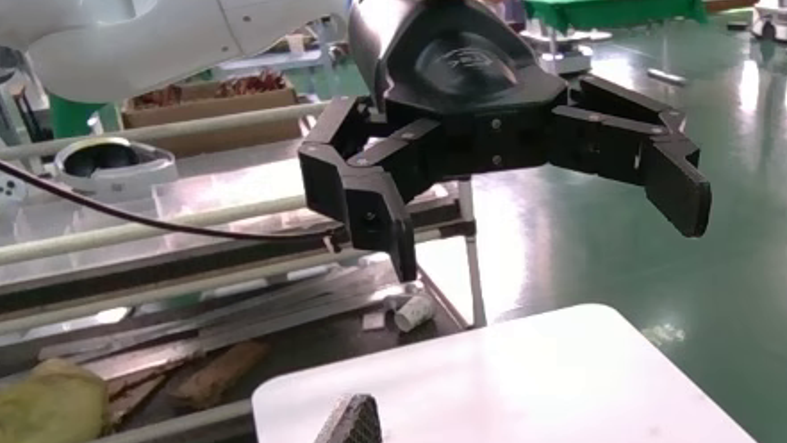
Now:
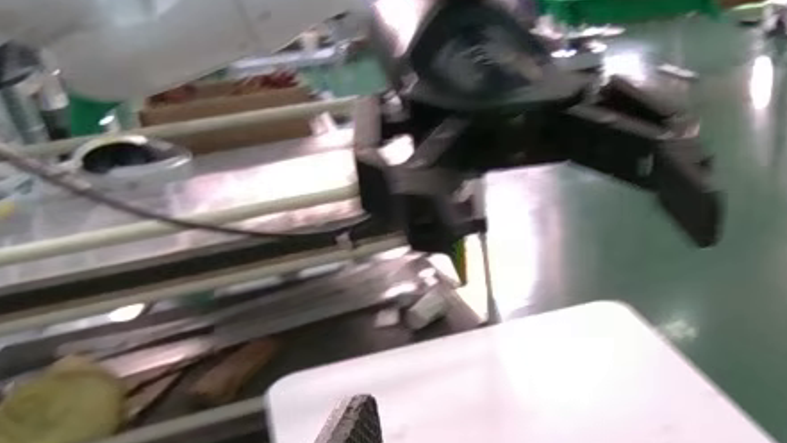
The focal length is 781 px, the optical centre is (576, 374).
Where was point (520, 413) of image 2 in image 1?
[506, 416]
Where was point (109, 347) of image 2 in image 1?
[93, 350]
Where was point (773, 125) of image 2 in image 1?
[761, 129]
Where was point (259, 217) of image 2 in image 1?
[245, 219]
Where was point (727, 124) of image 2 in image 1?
[714, 128]
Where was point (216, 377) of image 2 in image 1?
[201, 380]
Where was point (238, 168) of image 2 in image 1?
[223, 171]
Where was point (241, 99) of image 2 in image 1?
[228, 101]
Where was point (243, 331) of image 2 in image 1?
[229, 334]
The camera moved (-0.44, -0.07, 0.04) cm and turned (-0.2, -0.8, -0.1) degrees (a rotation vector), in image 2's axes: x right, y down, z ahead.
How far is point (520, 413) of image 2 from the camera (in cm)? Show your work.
In image 1: (506, 416)
Lens distortion: small
Without the rotation = (506, 416) rotated by (0.2, 0.8, 0.1) degrees = (517, 413)
Parallax in x = 517 - 520 = -3 px, too small to triangulate
Estimated depth ≈ 108.8 cm
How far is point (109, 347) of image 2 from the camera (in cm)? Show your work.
In image 1: (93, 350)
Lens distortion: small
Without the rotation = (93, 350) rotated by (0.2, 0.8, 0.1) degrees = (108, 347)
Parallax in x = 108 - 109 = -1 px, too small to triangulate
Estimated depth ≈ 187.2 cm
